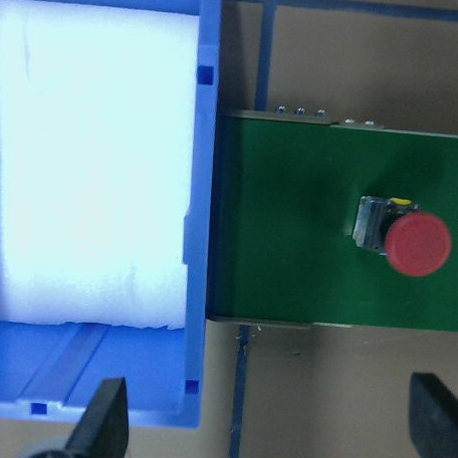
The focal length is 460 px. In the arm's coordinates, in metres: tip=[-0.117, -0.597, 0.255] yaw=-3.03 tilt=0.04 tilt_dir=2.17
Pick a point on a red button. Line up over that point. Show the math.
Red button: pixel (417, 239)
Going straight down, the gripper lands at: (242, 260)
Error right in the image ≈ 0.103 m
Error up in the image ≈ 0.026 m
Image right, in the arm's axes = (cos(yaw), sin(yaw)) = (cos(-3.03), sin(-3.03)) = (-0.994, -0.111)
Image up, in the arm's axes = (-sin(yaw), cos(yaw)) = (0.111, -0.994)
Move = error right · image right + error up · image up = 0.103 · (-0.994, -0.111) + 0.026 · (0.111, -0.994) = (-0.099, -0.037) m
Target = tip + move = (-0.117, -0.597) + (-0.099, -0.037) = (-0.216, -0.634) m
Distance to move = √((-0.099)² + (-0.037)²) = 0.106 m
Lined up already (within 0.02 m)? 0.106 ≥ 0.02, so no
